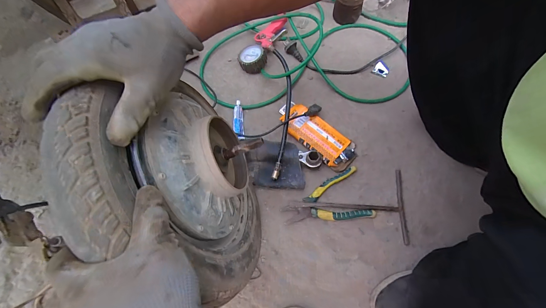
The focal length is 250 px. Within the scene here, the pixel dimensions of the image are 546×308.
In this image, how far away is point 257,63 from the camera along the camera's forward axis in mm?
623

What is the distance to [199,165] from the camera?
1.012ft

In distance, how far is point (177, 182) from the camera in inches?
11.08

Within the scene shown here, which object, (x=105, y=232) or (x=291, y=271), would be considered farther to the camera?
(x=291, y=271)

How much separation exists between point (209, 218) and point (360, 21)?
0.71 metres

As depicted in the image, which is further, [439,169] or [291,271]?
[439,169]

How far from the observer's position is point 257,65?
0.63 m

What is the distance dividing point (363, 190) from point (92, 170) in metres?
0.49

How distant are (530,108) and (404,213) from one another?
354 millimetres

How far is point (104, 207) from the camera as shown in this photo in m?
0.20

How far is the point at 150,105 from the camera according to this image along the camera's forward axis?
242 millimetres

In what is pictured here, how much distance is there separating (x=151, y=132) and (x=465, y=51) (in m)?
0.53

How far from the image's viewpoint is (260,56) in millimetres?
617

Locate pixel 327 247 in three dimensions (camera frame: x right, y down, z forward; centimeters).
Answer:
(11.1, 18.9, 50.2)

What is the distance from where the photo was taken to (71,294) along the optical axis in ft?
0.58

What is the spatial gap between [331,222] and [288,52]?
1.484ft

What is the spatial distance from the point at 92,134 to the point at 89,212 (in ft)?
0.22

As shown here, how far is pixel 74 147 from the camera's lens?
20.4 centimetres

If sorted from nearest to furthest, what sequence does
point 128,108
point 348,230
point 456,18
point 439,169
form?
point 128,108, point 456,18, point 348,230, point 439,169

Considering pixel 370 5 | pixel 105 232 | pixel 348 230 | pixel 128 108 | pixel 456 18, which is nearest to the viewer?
pixel 105 232

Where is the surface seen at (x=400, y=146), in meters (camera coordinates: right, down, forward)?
(0.303, -0.017, 0.585)

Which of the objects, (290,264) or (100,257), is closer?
(100,257)

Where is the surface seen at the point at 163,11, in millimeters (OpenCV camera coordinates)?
(-108, -140, 243)
